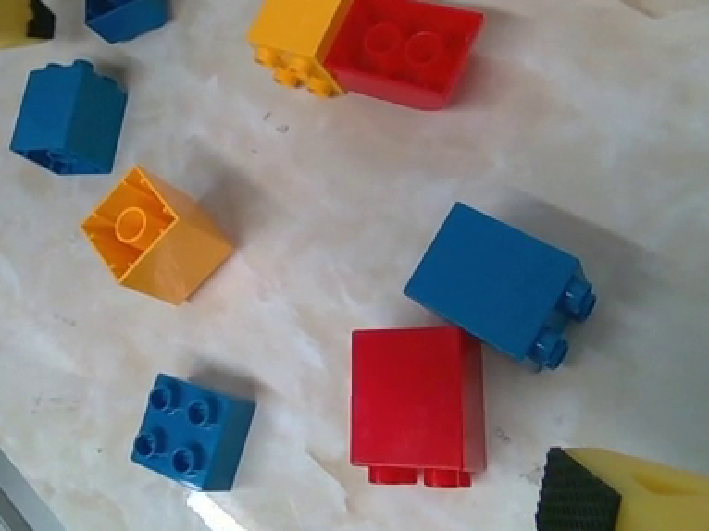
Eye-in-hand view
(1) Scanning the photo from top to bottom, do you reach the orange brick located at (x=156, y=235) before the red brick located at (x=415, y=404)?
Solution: yes
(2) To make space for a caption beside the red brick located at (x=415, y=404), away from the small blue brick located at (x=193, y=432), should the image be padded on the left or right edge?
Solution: right
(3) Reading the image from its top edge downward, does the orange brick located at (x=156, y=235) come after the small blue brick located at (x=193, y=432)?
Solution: no
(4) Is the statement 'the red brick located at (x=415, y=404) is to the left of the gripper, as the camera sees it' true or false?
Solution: false
